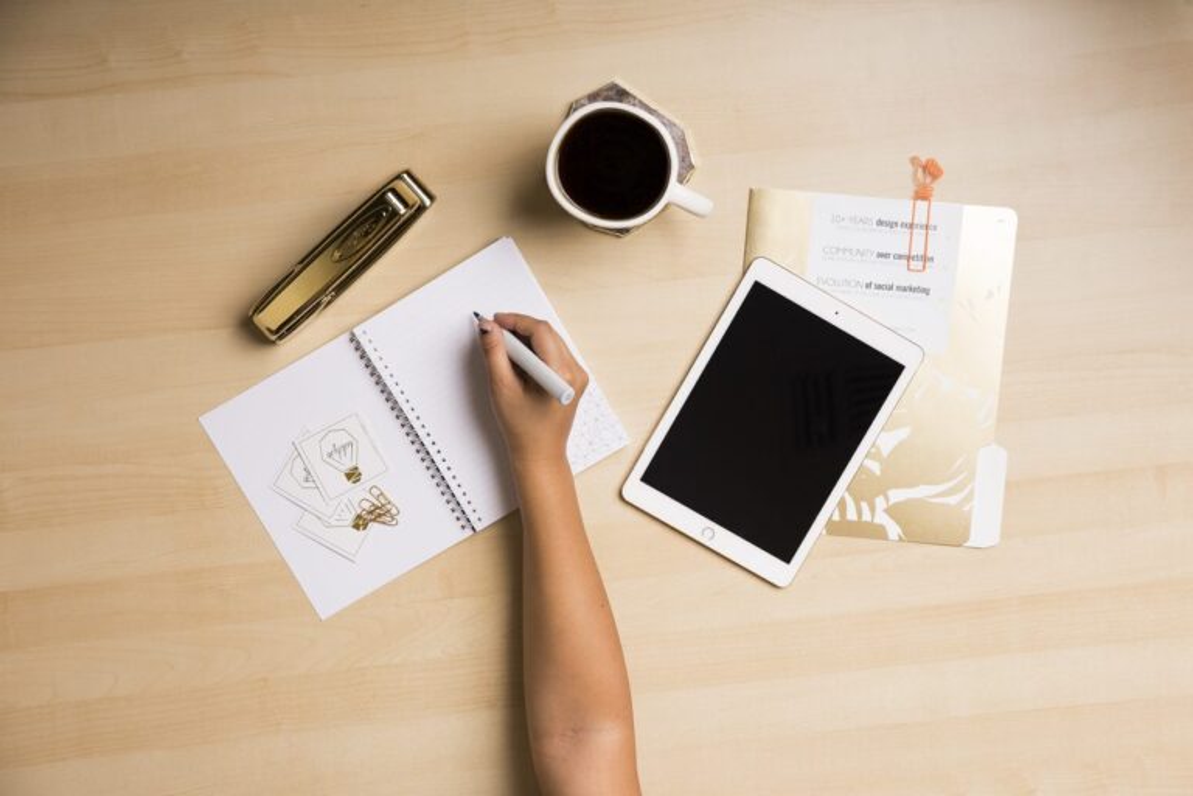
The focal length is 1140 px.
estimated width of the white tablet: 16 centimeters
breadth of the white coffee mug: 14 centimeters
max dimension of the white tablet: 24 centimeters
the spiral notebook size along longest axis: 31 centimeters
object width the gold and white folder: 23 centimeters
